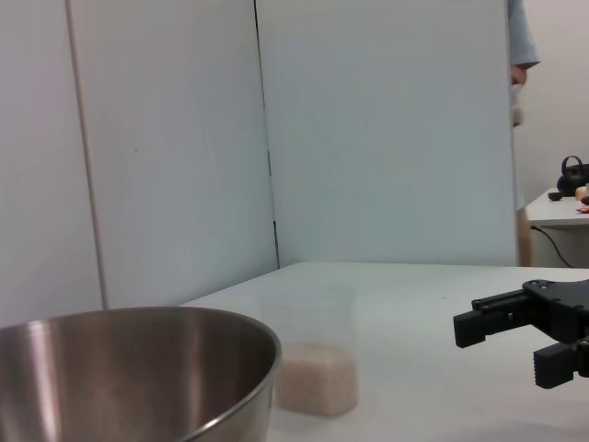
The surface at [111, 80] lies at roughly 677mm from the camera.
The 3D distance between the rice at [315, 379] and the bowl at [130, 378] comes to 119mm.
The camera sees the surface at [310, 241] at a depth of 952mm.
